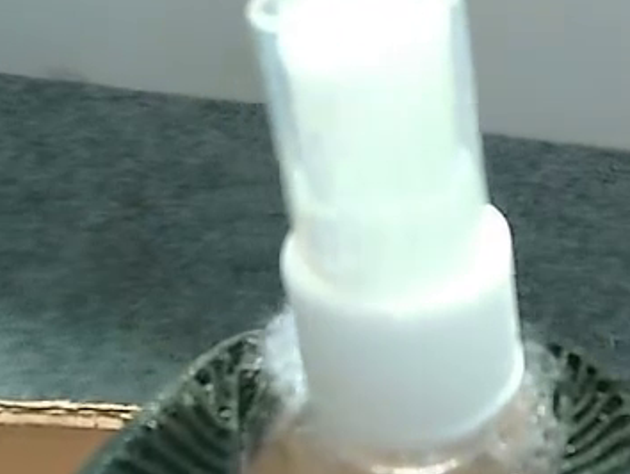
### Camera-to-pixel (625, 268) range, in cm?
22.1 cm

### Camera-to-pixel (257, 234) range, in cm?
24.1 cm

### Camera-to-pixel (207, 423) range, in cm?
10.3 cm

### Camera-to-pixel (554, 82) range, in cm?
24.2 cm

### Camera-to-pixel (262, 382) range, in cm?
11.0 cm

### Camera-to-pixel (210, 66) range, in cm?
27.5 cm

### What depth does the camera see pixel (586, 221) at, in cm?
23.4 cm

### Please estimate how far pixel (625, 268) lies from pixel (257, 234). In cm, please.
10.8 cm

